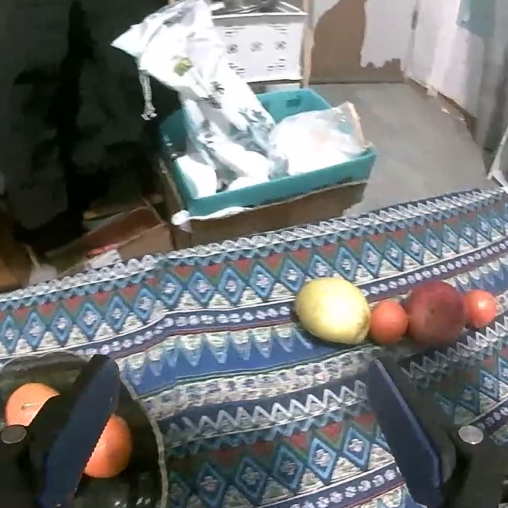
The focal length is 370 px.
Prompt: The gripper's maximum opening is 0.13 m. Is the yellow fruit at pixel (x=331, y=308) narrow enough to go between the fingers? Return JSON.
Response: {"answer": true}

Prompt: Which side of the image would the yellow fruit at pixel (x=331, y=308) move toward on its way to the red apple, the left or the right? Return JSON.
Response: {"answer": "right"}

